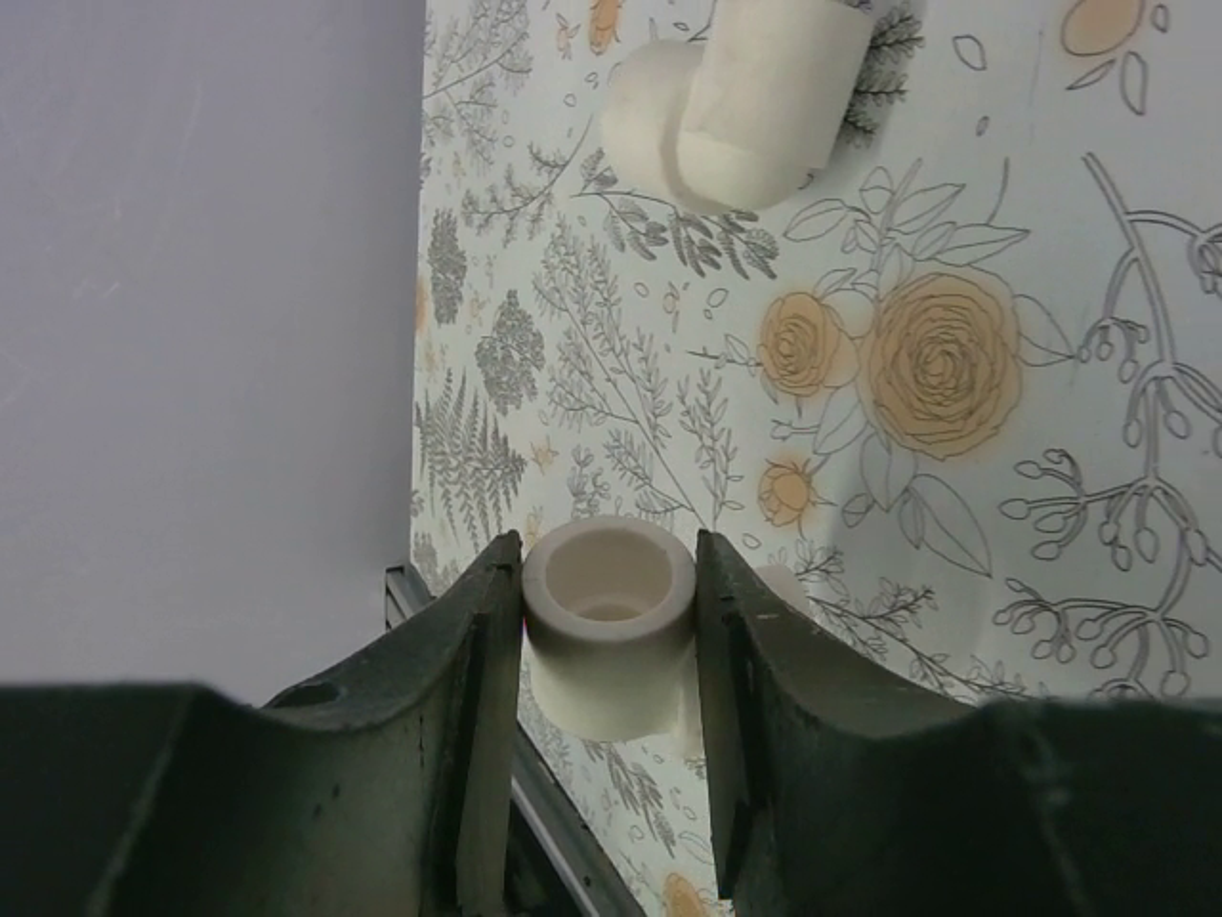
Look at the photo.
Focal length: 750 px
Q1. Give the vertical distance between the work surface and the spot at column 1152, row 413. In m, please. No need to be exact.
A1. Around 0.00 metres

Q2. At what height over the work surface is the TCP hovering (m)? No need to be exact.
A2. Around 0.07 metres

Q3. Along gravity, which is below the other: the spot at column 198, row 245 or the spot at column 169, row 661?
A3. The spot at column 198, row 245

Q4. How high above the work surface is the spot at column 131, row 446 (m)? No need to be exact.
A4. Around 0.15 metres

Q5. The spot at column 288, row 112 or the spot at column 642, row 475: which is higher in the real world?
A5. The spot at column 288, row 112

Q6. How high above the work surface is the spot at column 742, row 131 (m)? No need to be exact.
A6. Around 0.03 metres

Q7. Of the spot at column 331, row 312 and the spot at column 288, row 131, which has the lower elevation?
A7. The spot at column 331, row 312

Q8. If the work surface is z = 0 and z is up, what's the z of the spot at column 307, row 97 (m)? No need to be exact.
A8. Around 0.05 metres

